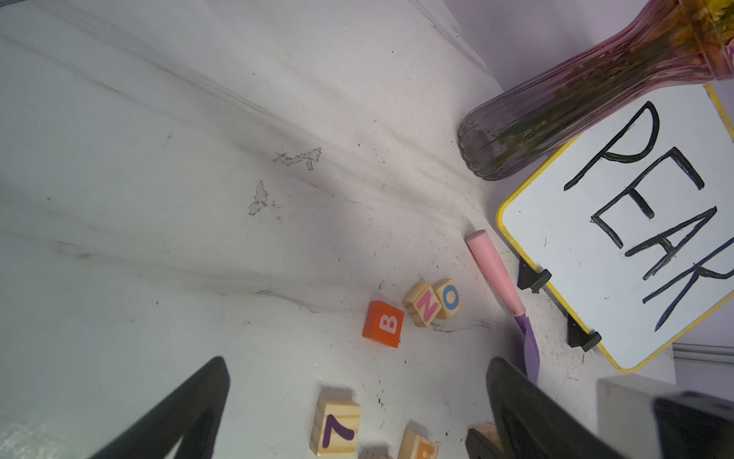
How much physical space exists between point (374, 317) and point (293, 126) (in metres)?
0.175

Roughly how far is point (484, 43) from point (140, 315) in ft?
1.982

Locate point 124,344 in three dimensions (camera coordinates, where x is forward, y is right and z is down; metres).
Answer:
(0.147, -0.136, 0.063)

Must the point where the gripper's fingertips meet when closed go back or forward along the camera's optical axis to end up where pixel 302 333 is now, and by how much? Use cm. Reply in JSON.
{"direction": "forward", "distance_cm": 10.3}

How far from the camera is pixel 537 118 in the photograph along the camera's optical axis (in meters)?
0.297

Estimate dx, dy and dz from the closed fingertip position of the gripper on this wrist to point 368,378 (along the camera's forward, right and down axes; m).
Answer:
(0.122, 0.006, 0.070)

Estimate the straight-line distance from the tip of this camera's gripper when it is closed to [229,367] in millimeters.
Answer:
120

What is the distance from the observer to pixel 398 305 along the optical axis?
0.821ft

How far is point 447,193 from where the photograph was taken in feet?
1.078

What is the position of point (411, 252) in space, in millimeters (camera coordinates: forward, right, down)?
(274, 53, 25)

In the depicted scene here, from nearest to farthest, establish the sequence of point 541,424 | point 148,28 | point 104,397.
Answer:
point 541,424 < point 104,397 < point 148,28

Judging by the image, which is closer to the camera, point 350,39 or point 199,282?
point 199,282

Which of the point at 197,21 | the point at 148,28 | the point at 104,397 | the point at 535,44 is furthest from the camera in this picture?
the point at 535,44

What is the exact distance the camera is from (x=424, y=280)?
0.902 feet

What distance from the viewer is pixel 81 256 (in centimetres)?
14.6

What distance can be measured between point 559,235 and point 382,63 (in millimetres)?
312

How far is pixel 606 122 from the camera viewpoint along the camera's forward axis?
0.313m

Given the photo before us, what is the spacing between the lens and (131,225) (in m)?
0.161

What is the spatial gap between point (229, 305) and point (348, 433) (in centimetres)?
12.1

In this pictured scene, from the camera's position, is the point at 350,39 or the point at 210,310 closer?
the point at 210,310

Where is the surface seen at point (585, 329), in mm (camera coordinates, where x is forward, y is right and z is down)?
(376, 328, 141)

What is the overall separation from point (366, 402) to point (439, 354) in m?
0.092

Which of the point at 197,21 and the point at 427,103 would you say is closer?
the point at 197,21

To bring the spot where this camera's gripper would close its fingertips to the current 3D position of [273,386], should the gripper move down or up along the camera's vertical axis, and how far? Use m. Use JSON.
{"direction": "down", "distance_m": 0.054}

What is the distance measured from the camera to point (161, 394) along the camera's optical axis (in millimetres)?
150

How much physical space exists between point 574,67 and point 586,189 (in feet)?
0.476

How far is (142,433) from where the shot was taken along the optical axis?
6.2 centimetres
